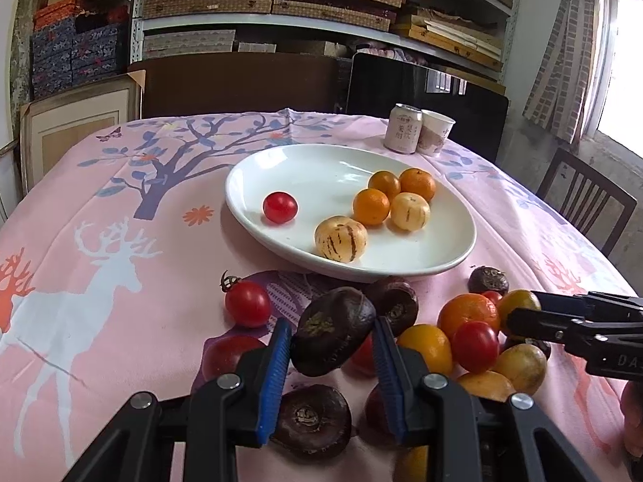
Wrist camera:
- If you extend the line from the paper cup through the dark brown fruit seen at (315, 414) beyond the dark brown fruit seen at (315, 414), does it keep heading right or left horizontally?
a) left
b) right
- a) left
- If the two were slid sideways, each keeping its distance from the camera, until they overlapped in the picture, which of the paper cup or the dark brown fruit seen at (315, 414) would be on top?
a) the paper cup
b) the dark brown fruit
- b) the dark brown fruit
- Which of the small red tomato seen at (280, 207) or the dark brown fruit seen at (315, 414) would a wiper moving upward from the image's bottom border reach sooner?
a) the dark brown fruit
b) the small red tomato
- a) the dark brown fruit
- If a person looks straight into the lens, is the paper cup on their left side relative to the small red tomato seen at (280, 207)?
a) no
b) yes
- b) yes
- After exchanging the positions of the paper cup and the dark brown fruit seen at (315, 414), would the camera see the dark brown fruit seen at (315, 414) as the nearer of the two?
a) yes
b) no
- b) no
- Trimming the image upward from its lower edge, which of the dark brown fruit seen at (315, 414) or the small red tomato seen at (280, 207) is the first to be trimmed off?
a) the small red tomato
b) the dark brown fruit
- b) the dark brown fruit
